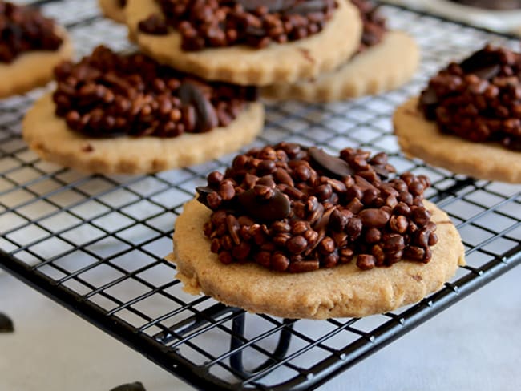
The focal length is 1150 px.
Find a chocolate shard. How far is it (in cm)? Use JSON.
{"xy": [264, 206], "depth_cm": 27.6}
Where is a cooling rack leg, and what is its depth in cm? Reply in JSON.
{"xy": [240, 343], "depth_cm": 29.4}
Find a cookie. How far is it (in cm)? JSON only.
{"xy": [315, 236], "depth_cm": 27.0}
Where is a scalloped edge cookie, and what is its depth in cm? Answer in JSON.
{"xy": [316, 284], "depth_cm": 26.9}
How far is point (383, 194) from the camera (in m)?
0.28
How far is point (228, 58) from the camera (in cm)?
36.5
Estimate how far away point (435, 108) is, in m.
0.35
